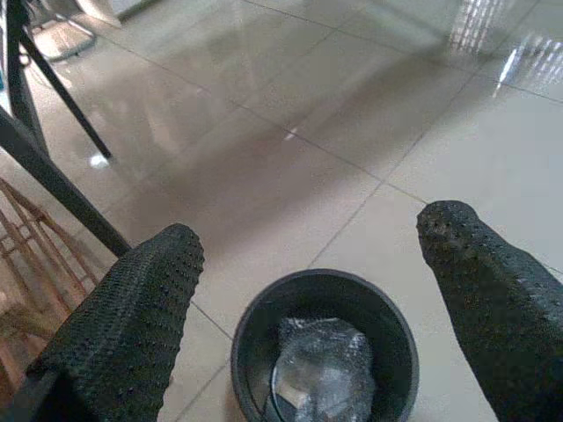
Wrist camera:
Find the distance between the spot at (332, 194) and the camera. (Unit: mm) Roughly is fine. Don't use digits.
Nine hundred sixteen millimetres
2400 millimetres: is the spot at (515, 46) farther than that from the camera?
No
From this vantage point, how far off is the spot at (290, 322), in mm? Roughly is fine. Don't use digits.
Six hundred twenty-two millimetres
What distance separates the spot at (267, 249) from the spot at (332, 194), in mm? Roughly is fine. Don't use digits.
Two hundred nineteen millimetres
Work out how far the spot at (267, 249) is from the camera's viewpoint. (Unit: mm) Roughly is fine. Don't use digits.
Eight hundred forty-eight millimetres
